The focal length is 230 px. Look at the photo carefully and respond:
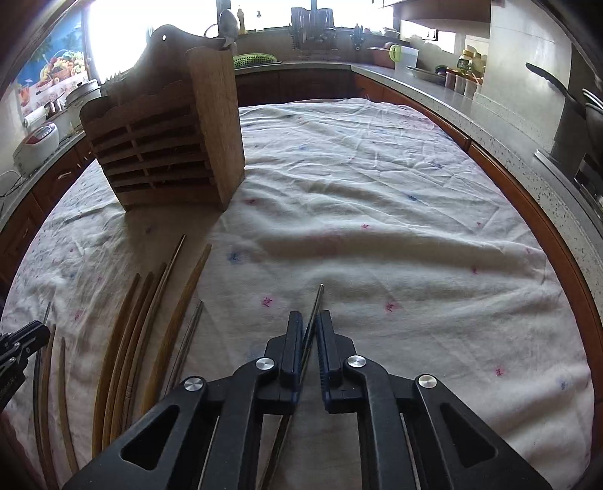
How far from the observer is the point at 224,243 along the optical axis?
16.6 centimetres

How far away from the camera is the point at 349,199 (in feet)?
0.636

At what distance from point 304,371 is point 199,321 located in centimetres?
6.9

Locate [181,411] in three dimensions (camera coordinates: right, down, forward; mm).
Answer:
(-38, 46, 51)

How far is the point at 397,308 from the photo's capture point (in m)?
0.131

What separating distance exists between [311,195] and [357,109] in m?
0.295

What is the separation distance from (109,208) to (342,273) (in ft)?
0.935

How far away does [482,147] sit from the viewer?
0.260m

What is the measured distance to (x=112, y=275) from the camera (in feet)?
0.480

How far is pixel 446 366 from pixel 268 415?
0.331 feet

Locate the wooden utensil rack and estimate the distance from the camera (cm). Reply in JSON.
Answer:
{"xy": [169, 143], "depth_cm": 14.0}

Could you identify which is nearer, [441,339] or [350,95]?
[441,339]

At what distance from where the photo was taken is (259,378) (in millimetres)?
70

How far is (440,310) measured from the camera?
0.128 meters

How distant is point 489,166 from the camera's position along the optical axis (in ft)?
0.829

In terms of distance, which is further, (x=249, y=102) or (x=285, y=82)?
(x=249, y=102)

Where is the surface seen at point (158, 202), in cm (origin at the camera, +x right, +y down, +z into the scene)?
(-14.5, -5.5, 19.1)
